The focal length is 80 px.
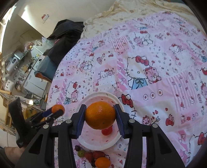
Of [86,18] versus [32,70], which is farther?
[32,70]

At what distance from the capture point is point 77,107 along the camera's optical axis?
31.1cm

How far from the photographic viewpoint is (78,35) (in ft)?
2.944

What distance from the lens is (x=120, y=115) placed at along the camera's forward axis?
0.083 metres

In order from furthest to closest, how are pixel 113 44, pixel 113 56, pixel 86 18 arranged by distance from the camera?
pixel 86 18, pixel 113 44, pixel 113 56

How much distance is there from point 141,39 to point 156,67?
181 mm

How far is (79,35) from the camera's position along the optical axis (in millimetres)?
904

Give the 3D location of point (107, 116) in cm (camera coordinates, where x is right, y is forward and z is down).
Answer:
(0.8, 9.0, 3.7)

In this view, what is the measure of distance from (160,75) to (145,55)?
0.104m

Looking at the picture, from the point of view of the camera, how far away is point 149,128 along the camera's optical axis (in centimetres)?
6.1

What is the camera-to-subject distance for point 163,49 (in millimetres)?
206

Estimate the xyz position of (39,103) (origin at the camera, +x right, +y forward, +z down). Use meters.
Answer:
(-1.785, 1.812, 0.514)

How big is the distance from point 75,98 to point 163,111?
330 millimetres

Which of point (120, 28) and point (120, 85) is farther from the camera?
point (120, 28)

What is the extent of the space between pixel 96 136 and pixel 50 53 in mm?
700

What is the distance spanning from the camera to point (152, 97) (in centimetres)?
17.9

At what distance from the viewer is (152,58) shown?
22.4 cm
